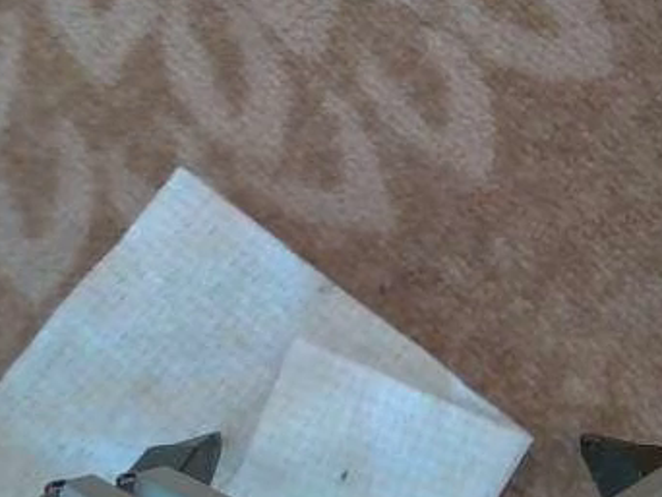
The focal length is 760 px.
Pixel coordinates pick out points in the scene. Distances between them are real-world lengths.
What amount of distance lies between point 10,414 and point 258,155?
10.8cm

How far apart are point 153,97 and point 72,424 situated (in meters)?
0.105

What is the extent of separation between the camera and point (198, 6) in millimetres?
257

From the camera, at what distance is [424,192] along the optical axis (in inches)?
9.38

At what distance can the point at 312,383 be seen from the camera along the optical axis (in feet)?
0.735

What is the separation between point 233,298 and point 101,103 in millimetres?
79

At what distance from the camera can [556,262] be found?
9.10 inches

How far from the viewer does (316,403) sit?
0.730 ft

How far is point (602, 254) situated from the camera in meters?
0.231

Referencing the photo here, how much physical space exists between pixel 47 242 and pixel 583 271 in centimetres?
16.8

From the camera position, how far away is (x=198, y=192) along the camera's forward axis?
0.239m

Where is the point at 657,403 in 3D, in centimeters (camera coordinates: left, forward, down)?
(-9.8, 22.0, 4.6)

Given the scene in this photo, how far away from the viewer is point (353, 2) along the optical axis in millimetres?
255

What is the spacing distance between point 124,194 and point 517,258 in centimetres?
12.5

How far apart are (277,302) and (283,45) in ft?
0.281

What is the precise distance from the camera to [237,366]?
22.6 cm

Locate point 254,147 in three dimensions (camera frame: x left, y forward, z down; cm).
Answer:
(2.4, 24.3, -3.2)

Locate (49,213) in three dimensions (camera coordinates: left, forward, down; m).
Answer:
(0.089, 0.244, -0.011)
